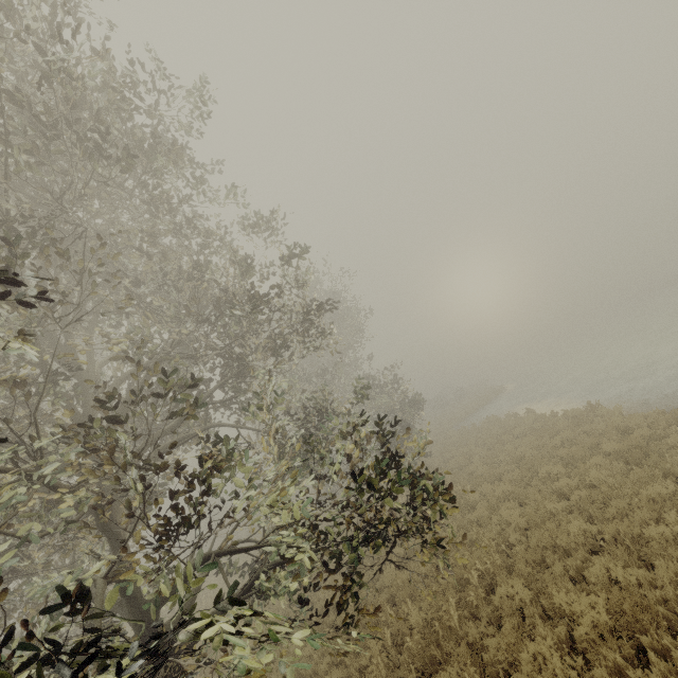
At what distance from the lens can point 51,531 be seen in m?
4.30

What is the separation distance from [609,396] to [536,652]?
1624cm

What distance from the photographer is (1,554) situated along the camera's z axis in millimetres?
5562

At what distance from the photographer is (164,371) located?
194 inches

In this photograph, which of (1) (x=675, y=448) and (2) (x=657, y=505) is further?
(1) (x=675, y=448)

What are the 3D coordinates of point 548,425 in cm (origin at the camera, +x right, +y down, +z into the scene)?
(952, 393, 1542)

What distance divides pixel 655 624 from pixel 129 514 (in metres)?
7.57

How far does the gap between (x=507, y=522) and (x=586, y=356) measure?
29.9m

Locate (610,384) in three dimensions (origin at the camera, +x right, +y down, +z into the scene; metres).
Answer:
(15.77, 2.61, 19.67)

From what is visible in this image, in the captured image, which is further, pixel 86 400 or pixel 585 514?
pixel 585 514

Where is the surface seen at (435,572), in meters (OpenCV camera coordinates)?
(2.54, 6.12, 8.88)

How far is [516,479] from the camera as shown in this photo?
40.3 feet

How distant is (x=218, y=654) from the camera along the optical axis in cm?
1158

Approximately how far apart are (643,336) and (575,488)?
26932 mm

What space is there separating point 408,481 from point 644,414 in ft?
43.2

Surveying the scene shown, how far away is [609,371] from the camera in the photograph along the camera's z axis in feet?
74.8

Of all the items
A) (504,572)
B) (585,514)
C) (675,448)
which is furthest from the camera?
(675,448)

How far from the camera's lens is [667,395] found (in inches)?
545

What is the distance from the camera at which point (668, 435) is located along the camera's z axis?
10281 millimetres

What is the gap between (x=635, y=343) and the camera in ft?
90.3

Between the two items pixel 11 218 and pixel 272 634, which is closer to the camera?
pixel 272 634

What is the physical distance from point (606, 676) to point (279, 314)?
64.6 feet

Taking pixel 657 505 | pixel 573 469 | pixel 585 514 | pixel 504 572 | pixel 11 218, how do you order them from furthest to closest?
pixel 573 469 → pixel 585 514 → pixel 504 572 → pixel 657 505 → pixel 11 218
